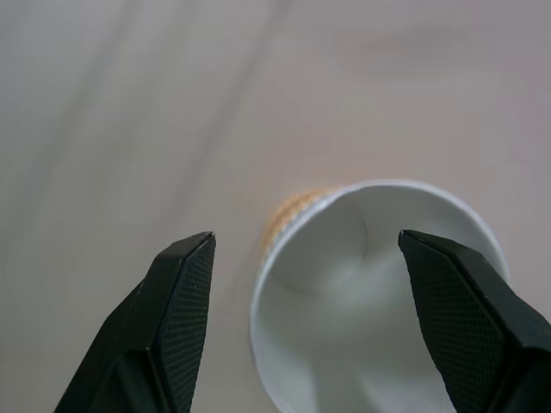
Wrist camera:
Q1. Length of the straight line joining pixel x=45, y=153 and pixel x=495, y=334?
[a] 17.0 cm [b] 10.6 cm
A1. [a] 17.0 cm

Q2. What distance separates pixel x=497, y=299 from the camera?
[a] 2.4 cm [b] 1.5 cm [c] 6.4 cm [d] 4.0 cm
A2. [c] 6.4 cm

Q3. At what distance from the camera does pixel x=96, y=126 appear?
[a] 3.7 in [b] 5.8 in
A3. [b] 5.8 in

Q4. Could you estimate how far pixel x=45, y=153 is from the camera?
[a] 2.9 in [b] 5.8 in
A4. [b] 5.8 in

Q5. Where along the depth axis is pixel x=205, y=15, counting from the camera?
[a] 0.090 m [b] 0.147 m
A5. [b] 0.147 m

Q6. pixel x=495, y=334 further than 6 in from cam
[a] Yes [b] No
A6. [b] No

